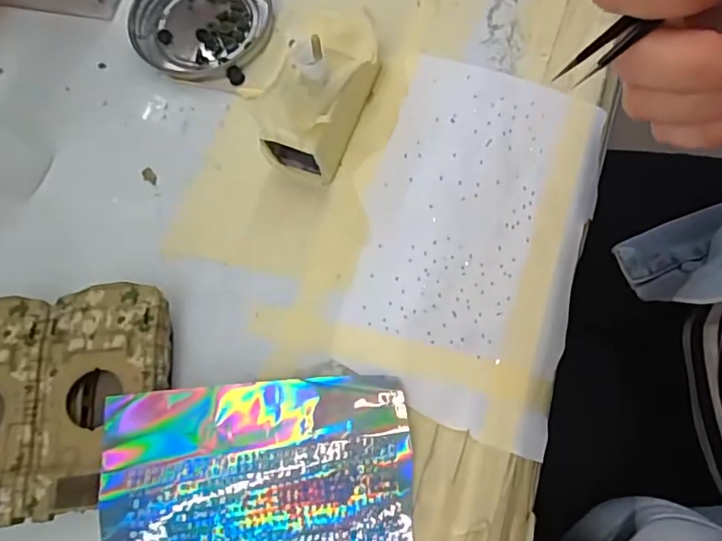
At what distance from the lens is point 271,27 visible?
0.331 metres

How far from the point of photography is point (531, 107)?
11.27 inches

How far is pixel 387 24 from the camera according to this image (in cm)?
31.3

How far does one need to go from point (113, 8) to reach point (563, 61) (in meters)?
0.267

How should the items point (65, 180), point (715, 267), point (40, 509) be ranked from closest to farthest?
point (40, 509), point (715, 267), point (65, 180)

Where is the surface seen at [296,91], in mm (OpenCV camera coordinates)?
(-29, -86, 276)

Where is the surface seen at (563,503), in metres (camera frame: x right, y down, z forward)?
(0.151, 0.173, 0.389)

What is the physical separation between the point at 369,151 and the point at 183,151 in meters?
0.101

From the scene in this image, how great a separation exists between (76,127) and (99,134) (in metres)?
0.014

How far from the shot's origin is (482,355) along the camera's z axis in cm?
25.1

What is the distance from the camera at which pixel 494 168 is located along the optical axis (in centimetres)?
28.0

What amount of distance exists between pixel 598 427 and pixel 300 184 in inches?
11.62

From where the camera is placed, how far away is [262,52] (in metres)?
0.326

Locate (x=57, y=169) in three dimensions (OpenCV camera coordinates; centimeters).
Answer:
(-15.6, -5.3, 32.4)

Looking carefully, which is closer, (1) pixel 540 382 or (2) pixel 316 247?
(1) pixel 540 382

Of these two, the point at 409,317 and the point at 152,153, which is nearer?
the point at 409,317

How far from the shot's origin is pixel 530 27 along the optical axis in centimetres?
30.0

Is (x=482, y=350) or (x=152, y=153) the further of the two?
(x=152, y=153)

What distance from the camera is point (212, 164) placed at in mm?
312

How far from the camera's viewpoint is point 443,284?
0.878 feet

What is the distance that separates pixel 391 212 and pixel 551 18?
14.6 cm

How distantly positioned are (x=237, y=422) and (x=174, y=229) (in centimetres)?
11.0

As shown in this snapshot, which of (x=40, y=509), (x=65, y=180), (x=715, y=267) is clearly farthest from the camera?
(x=65, y=180)
